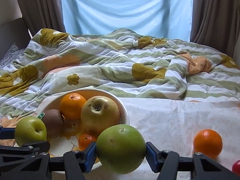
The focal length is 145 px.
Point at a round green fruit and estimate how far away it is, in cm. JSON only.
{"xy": [121, 148], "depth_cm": 11.2}
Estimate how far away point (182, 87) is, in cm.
59.8
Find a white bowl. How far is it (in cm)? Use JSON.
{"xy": [125, 112], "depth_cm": 26.4}
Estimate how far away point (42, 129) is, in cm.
19.4
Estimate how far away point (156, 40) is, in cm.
101.4
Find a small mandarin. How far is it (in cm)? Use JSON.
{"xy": [86, 139], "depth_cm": 22.7}
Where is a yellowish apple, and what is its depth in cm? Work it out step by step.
Pixel: (100, 113)
Endpoints: (82, 124), (116, 103)
Apparent size = sqrt((116 - 82)^2 + (124 - 103)^2) = 40 px
Actual size ≈ 6.9 cm
Depth = focal length * actual size / apparent size = 145 * 6.9 / 40 = 25.0 cm
